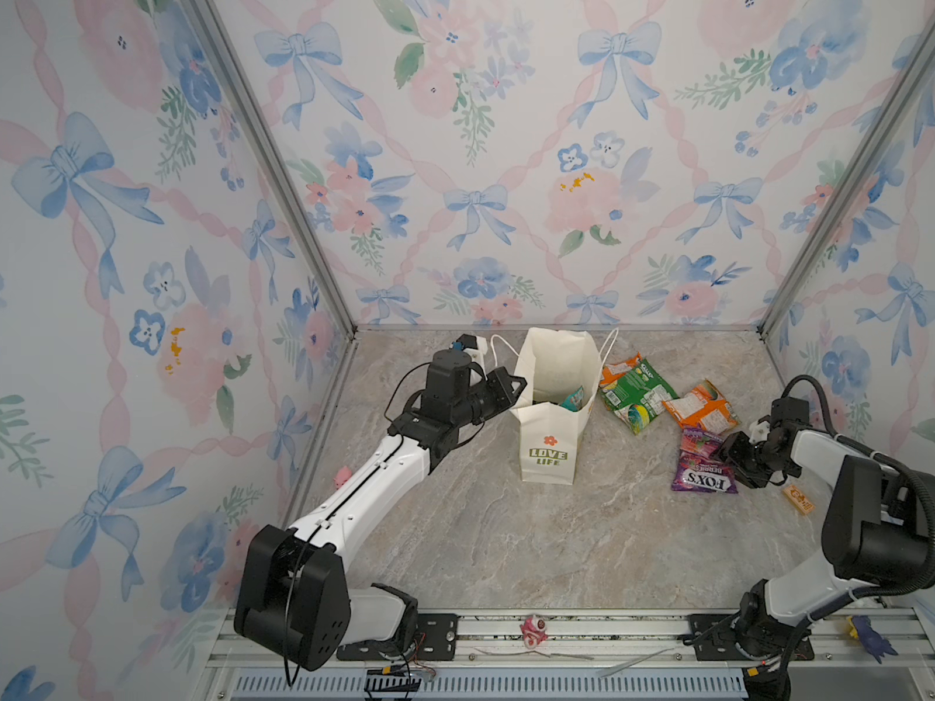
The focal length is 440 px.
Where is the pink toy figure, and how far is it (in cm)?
(533, 631), 72.1 cm
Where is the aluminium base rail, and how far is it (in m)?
(594, 653), 0.742 m
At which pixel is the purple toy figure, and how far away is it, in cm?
(861, 630), 74.5 cm
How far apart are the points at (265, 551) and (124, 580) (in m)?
0.34
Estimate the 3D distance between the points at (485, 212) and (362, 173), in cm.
27.1
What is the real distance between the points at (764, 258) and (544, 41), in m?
0.72
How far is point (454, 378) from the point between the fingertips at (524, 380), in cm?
21.3
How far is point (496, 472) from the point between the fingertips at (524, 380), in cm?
25.5
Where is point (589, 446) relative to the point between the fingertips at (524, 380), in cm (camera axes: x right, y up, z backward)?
14.5, -15.3, -18.6
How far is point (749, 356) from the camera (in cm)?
117.8
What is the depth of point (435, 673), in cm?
71.3
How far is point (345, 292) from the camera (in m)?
1.17
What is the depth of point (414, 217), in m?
1.01
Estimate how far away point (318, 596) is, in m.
0.41
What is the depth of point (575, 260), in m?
1.10
